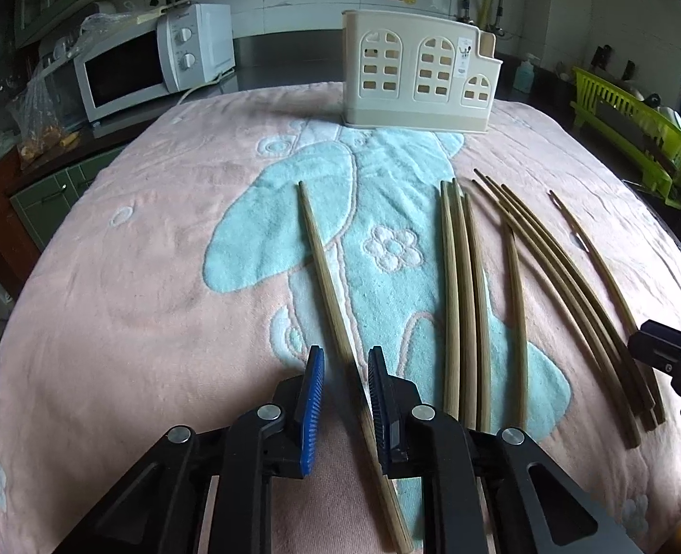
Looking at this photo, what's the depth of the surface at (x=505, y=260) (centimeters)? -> Approx. 17.9 cm
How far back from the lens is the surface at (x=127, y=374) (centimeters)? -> Approx. 12.2 cm
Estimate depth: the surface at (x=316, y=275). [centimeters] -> Approx. 16.9 cm
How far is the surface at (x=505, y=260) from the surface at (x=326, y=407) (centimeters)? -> Approx. 14.8 cm
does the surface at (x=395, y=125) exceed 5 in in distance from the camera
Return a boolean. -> True
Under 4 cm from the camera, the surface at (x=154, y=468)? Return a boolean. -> False
